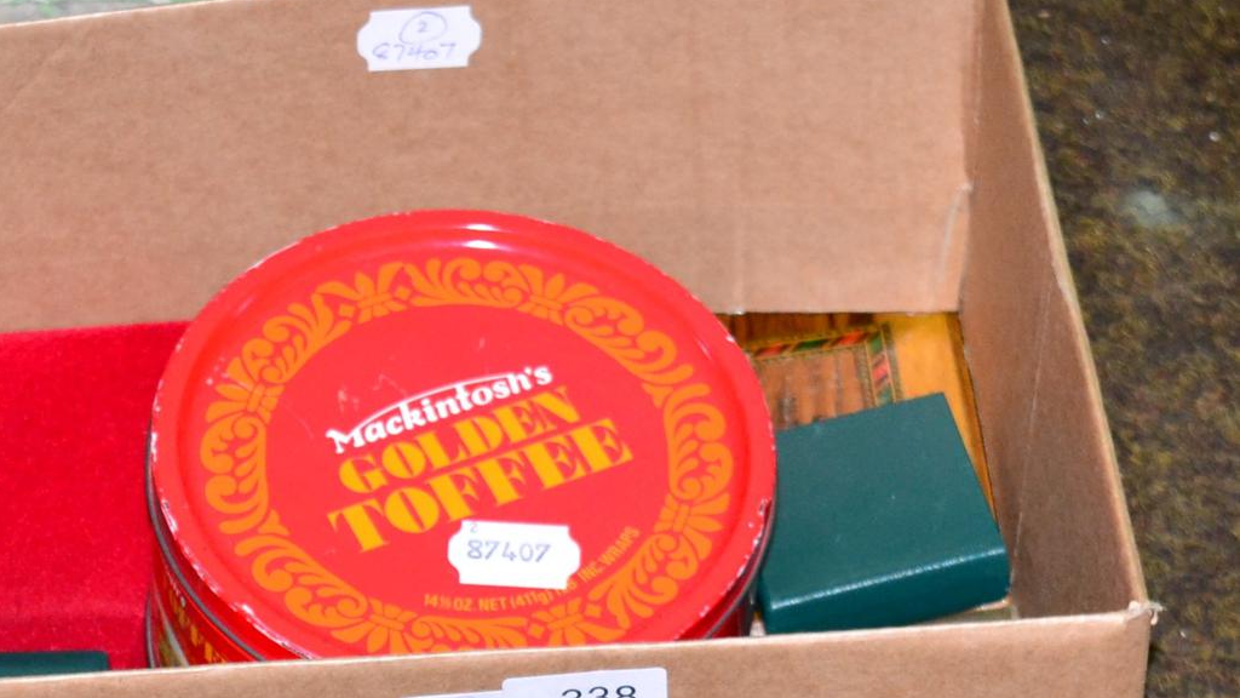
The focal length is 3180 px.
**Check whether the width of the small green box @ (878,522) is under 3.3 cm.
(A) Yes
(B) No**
B

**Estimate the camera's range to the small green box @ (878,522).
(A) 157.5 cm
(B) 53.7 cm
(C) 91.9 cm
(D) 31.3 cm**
C

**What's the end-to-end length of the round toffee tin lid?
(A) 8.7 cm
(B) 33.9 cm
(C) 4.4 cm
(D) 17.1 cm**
D

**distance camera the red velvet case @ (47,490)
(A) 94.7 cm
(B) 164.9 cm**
A

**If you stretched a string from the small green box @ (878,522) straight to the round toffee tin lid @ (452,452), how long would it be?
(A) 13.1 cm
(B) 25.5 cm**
A

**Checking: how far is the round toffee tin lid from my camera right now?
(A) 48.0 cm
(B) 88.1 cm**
B

